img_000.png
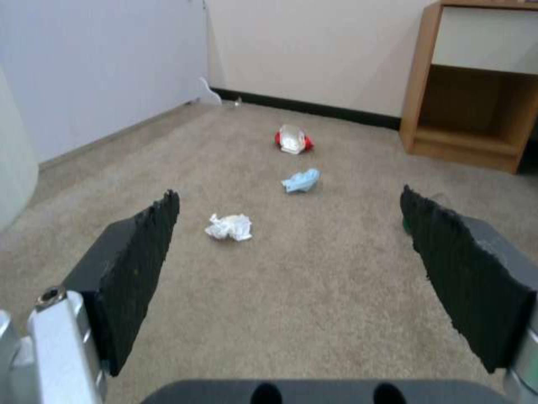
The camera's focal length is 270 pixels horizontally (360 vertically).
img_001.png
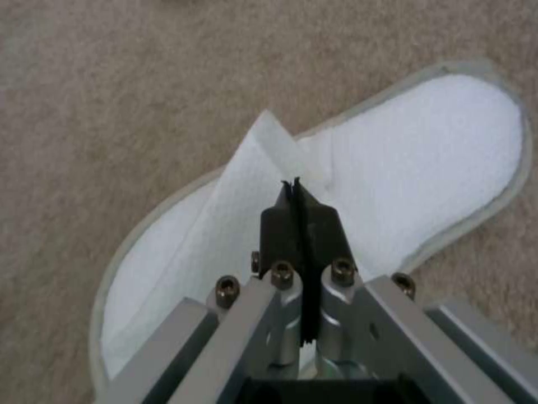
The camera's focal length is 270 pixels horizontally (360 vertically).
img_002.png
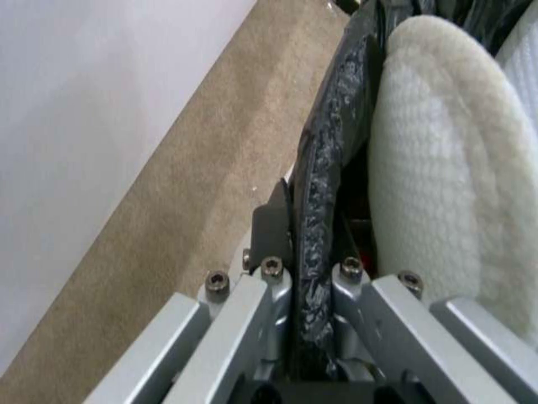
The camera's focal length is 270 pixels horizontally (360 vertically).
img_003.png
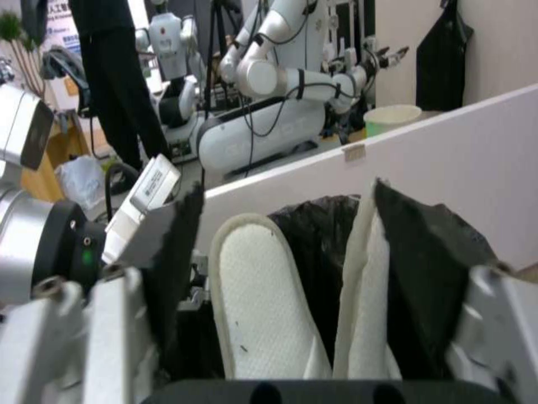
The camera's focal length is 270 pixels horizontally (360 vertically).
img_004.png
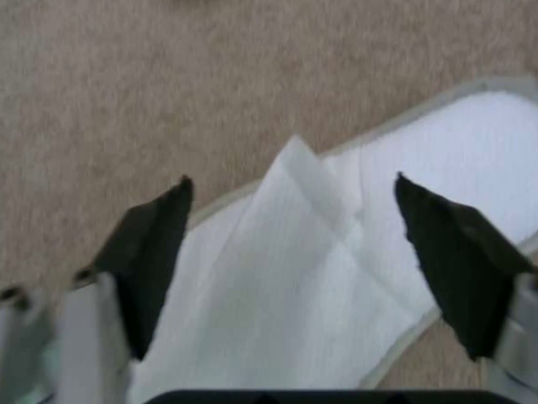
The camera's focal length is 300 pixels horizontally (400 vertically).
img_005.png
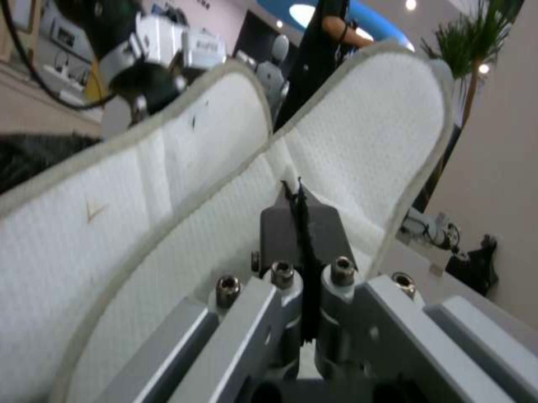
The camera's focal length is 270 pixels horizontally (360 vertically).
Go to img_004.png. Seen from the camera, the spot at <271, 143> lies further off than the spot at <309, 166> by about 6.1 cm.
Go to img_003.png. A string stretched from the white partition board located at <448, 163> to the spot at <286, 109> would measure 59.0 cm.
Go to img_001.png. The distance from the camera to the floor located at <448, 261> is 17.6 cm.
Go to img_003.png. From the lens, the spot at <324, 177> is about 54.4 cm away.
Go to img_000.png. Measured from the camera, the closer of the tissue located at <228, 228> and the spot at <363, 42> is the tissue located at <228, 228>.
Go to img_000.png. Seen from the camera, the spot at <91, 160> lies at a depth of 90.7 cm.
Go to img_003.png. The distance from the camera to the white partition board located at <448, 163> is 61.5 cm.
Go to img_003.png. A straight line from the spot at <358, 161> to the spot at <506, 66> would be 93.9 cm long.
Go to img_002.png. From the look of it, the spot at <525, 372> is 6.3 cm from the camera.
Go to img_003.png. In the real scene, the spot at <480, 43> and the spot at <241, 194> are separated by 120.7 cm, point to point.
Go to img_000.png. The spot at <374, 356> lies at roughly 43.1 cm from the camera.
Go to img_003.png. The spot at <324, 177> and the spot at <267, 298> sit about 31.9 cm from each other.
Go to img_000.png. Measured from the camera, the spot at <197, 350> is 42.1 cm away.
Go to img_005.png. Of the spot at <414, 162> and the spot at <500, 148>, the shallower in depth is the spot at <414, 162>.
